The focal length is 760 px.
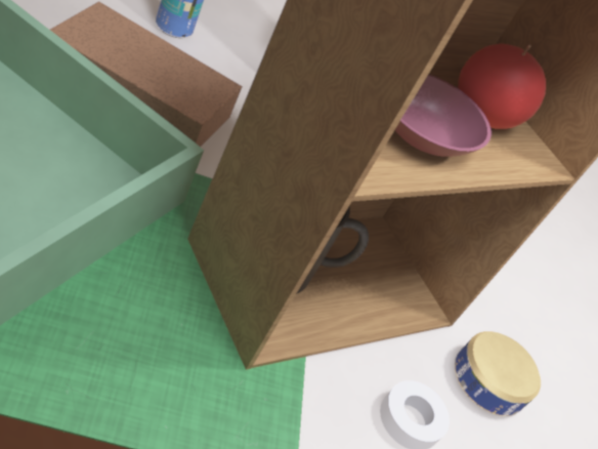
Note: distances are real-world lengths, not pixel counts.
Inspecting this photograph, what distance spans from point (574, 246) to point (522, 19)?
42.4 cm

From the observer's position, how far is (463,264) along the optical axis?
800 mm

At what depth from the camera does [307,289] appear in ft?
2.551

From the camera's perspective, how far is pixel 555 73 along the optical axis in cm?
68.4

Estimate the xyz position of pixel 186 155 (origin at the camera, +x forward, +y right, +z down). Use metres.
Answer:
(0.741, -0.110, -0.068)

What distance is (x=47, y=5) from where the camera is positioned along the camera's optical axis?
37.58 inches

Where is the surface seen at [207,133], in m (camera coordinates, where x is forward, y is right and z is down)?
(0.872, -0.106, -0.105)

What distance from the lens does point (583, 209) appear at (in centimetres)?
110.5

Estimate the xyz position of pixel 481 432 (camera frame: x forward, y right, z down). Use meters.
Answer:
(0.747, 0.180, 0.204)

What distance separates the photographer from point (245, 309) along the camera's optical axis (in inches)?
26.74

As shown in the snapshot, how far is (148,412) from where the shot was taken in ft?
2.045

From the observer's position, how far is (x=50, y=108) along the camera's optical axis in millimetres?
821

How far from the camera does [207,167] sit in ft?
2.820
